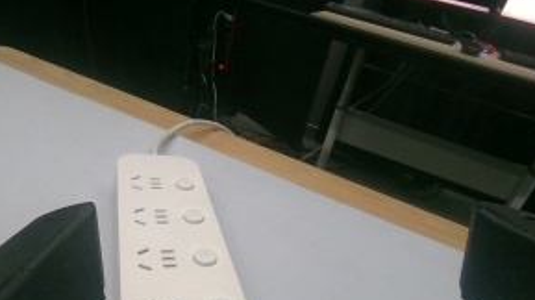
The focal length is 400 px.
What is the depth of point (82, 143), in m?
0.398
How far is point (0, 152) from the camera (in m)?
0.355
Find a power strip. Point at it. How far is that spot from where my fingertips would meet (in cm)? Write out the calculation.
Where the fingertips would meet: pixel (270, 215), depth ≈ 11.2 cm
Power strip: pixel (176, 271), depth ≈ 23.0 cm
Forward = object depth - fingertip depth = 23.0 - 11.2 = 11.8 cm
Right of the fingertips ≈ -4.4 cm
Down from the fingertips ≈ 3.9 cm
Total distance = sqrt(forward^2 + right^2 + down^2) = sqrt(11.8^2 + (-4.4)^2 + 3.9^2) = 13.2 cm
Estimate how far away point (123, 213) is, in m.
0.266
